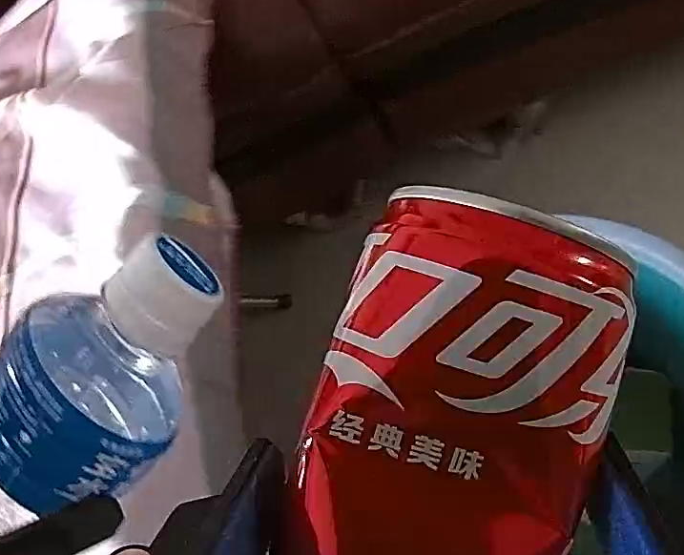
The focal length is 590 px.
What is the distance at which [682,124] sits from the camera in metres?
0.69

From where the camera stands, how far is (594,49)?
606mm

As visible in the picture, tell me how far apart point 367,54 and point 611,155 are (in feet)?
1.29

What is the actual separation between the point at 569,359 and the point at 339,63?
49.2cm

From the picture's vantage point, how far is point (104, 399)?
5.92 inches

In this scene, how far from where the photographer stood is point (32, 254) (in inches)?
14.33

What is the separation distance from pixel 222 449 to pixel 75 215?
0.18m

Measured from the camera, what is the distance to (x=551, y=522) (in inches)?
3.49

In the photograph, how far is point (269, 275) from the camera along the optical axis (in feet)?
2.91

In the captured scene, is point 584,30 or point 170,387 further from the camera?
point 584,30

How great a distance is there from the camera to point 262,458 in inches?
4.23

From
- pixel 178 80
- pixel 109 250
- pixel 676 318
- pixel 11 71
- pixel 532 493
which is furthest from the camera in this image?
pixel 11 71

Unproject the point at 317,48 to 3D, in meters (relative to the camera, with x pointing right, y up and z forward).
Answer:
(-0.028, 0.210, 0.514)

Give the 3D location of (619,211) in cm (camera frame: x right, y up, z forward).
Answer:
(35.3, 8.9, 69.2)

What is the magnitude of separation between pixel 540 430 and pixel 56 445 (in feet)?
0.42

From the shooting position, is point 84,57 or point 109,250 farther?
point 84,57

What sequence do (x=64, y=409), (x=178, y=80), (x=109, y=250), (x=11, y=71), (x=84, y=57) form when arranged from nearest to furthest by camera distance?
(x=64, y=409) → (x=109, y=250) → (x=178, y=80) → (x=84, y=57) → (x=11, y=71)

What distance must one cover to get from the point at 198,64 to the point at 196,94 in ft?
0.10

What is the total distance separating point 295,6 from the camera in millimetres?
507

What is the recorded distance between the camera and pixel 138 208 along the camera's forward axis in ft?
1.05

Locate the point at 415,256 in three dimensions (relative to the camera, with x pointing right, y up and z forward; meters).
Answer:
(0.012, 0.004, 0.096)

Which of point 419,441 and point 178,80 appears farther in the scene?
point 178,80

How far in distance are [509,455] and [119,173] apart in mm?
305
